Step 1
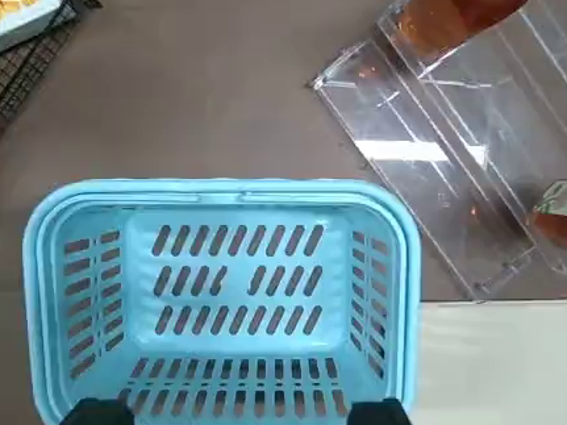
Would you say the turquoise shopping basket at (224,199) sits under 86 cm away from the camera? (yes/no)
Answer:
Yes
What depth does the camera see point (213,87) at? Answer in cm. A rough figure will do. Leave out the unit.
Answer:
57
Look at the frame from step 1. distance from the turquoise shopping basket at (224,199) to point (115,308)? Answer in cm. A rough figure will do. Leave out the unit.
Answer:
22
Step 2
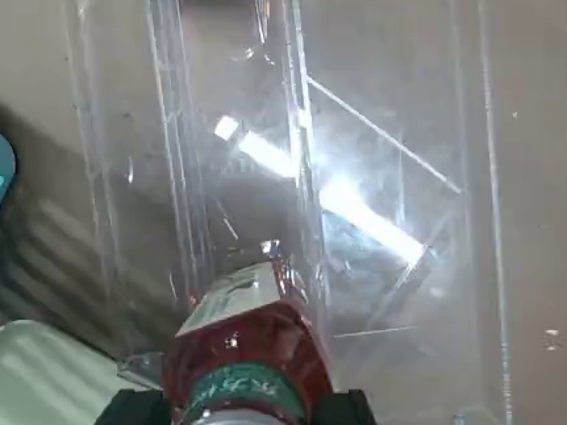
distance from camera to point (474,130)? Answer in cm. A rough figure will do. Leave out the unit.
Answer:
38
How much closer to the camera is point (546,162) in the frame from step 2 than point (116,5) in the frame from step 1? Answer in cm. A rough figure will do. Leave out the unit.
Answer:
18
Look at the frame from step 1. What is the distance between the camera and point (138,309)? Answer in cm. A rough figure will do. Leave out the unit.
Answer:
58
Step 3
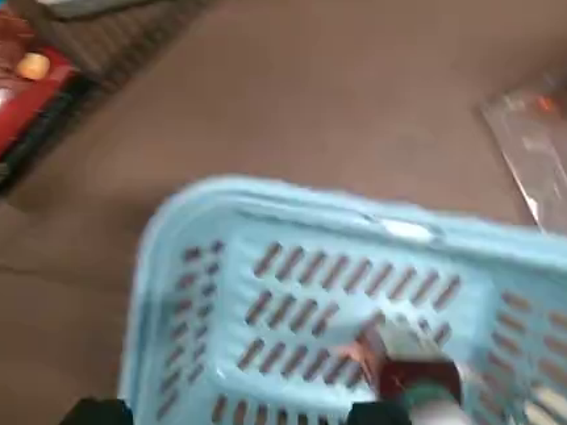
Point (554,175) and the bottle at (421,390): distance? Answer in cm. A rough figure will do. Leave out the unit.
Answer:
27
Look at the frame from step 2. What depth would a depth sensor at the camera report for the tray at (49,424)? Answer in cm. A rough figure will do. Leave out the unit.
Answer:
39
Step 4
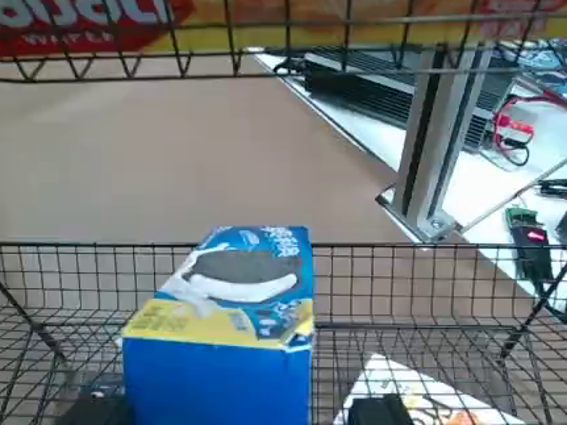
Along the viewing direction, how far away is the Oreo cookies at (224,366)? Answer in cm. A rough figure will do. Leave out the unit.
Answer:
15
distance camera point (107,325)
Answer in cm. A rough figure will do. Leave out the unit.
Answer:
46
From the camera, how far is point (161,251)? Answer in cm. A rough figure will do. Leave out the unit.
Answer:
53
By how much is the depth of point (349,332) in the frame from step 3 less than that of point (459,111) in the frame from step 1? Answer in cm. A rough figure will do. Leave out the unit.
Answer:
9
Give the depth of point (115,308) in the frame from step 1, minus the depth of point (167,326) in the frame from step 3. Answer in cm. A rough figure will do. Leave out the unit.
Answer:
21
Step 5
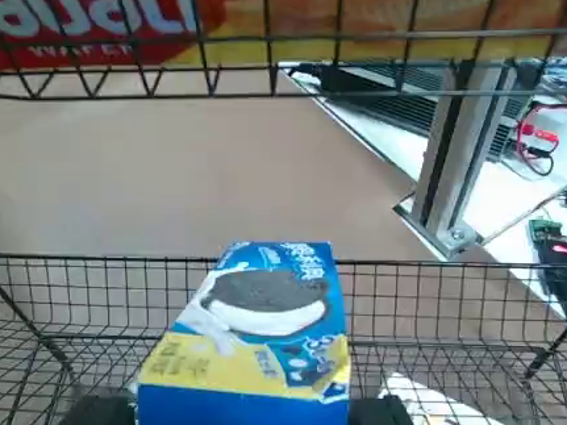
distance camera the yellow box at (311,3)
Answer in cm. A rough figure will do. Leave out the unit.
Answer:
9
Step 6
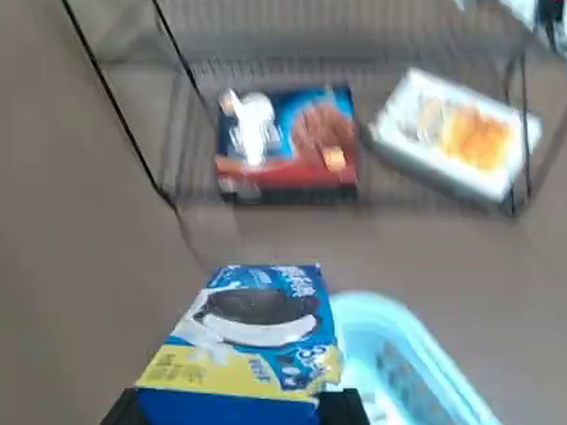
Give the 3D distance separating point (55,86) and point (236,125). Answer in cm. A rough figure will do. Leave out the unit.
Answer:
31
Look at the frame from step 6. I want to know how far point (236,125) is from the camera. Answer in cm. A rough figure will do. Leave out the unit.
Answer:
59
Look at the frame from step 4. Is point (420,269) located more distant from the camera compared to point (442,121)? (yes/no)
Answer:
Yes
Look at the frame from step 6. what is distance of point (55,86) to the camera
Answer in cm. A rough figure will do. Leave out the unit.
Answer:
73
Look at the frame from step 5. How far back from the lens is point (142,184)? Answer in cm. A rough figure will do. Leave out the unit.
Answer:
59
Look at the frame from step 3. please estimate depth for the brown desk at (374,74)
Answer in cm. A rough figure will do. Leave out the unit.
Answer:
48
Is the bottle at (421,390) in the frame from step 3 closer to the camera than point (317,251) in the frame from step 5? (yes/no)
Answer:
No
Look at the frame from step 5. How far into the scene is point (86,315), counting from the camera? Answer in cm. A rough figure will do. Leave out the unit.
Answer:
47
